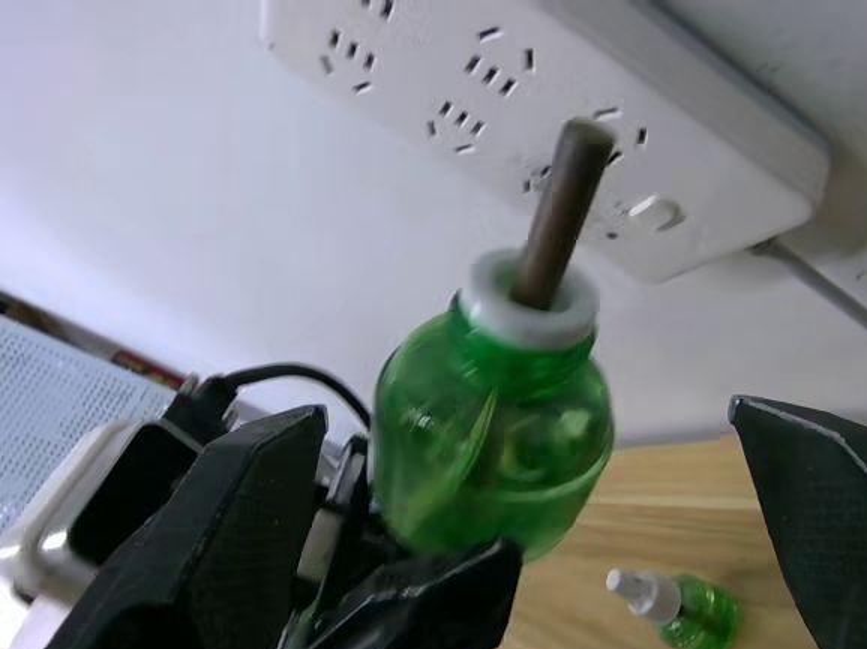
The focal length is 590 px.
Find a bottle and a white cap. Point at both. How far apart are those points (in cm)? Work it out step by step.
Bottle: at (695, 613), depth: about 35.3 cm
White cap: at (651, 592), depth: about 35.0 cm
Gap across the image: about 3.1 cm
Depth gap = 35.3 - 35.0 = 0.3 cm
Straight-line distance = sqrt(gap across the image^2 + depth gap^2) = sqrt(3.1^2 + 0.3^2) = 3.1 cm
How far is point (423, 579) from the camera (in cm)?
12.5
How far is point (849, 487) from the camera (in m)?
0.072
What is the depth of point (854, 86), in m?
0.175
